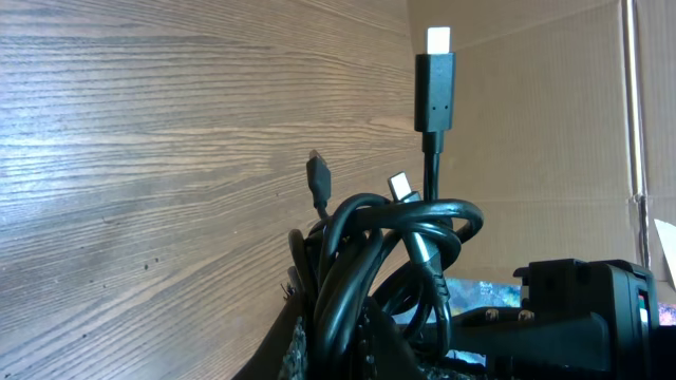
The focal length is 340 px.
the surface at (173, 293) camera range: 39.9 centimetres
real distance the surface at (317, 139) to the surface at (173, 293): 33.0 centimetres
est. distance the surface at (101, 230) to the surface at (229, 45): 28.6 centimetres
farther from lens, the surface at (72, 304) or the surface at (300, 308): the surface at (72, 304)
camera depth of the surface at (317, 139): 60.1 centimetres
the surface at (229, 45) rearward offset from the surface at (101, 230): 12.6 centimetres
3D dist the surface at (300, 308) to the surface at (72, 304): 35.5 centimetres
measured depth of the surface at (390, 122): 79.2 centimetres
